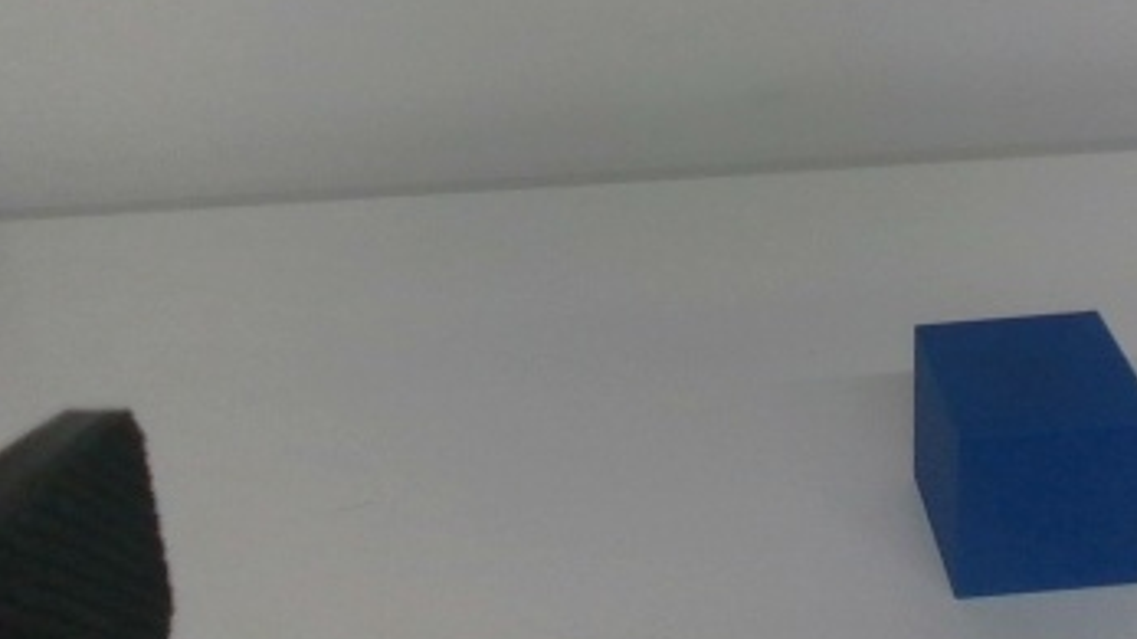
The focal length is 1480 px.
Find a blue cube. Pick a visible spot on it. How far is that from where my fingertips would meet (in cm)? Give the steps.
Where the fingertips would meet: at (741, 491), depth ≈ 11.9 cm
Blue cube: at (1040, 424), depth ≈ 35.5 cm
Forward = object depth - fingertip depth = 35.5 - 11.9 = 23.6 cm
Right of the fingertips ≈ 7.9 cm
Down from the fingertips ≈ 4.1 cm
Straight-line distance = sqrt(forward^2 + right^2 + down^2) = sqrt(23.6^2 + 7.9^2 + 4.1^2) = 25.2 cm
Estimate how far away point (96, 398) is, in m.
0.478
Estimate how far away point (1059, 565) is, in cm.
37.0
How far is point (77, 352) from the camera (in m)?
0.504
